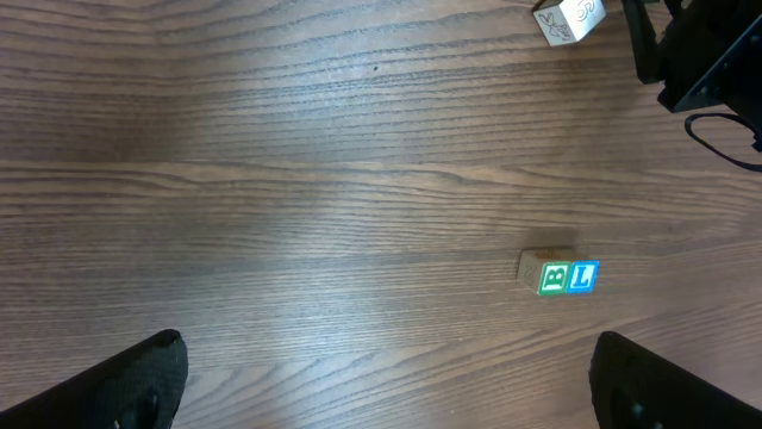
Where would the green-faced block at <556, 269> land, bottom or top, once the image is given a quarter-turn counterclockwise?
Top

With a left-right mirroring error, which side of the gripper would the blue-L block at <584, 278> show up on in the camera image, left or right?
Left

